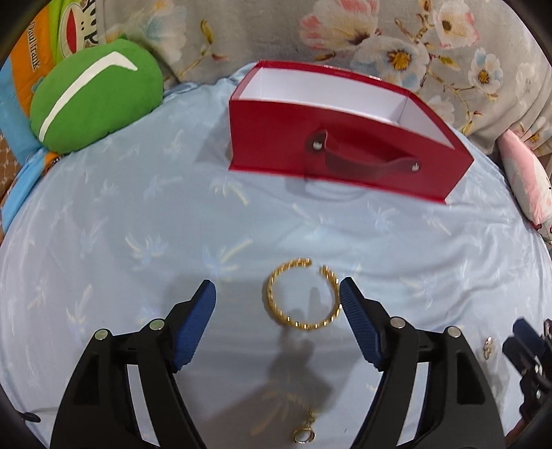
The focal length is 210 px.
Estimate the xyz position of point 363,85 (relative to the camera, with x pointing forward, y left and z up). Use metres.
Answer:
(0.339, -0.178, 0.282)

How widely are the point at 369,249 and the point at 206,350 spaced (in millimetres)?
165

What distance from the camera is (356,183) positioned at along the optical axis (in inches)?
9.94

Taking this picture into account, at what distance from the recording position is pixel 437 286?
0.163 m

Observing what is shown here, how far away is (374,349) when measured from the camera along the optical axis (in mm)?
64

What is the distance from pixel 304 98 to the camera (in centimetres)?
38.5

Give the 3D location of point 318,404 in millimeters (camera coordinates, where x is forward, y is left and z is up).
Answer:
(102, -28, -121)

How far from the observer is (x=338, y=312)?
5.78 inches

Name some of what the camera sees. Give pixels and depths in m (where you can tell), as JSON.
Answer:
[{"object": "red box", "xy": [345, 148], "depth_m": 0.214}, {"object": "grey floral blanket", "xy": [396, 45]}, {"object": "small gold earring", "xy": [304, 435]}, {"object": "green round cushion", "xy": [93, 96]}, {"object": "gold twisted open bangle", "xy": [301, 294]}]

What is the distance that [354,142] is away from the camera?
8.12 inches

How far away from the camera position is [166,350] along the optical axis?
0.060 metres

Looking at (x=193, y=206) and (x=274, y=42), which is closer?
(x=193, y=206)

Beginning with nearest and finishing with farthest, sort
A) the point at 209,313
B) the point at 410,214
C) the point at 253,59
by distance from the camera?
the point at 209,313 → the point at 410,214 → the point at 253,59

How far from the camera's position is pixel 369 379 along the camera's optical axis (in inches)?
4.46

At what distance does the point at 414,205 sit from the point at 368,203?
0.079m

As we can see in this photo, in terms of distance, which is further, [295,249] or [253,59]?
[253,59]

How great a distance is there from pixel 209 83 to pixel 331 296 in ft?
1.847

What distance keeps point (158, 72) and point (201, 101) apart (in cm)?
18.9
